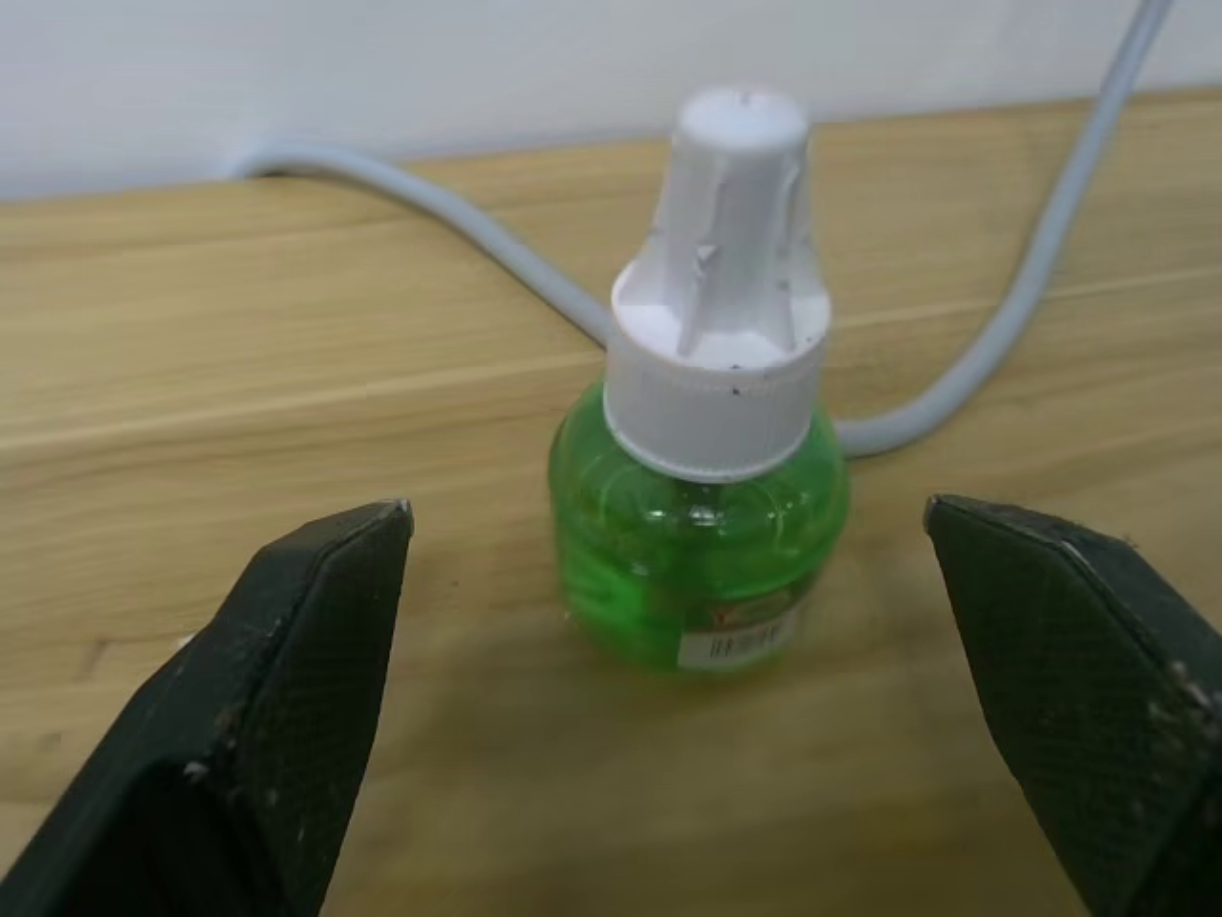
<question>With respect to the green bottle located at (697, 476), what is the relative position of the tall white ribbed cap located at (722, 310) along the camera's left/right, up/down and forward/back axes?</question>
<answer>Right by 0.1 centimetres / up by 1.6 centimetres / back by 1.2 centimetres.</answer>
<question>Is the tall white ribbed cap located at (722, 310) narrow enough for a parallel gripper with a 1 centimetre stroke?
(a) Yes (b) No</question>
<answer>b</answer>
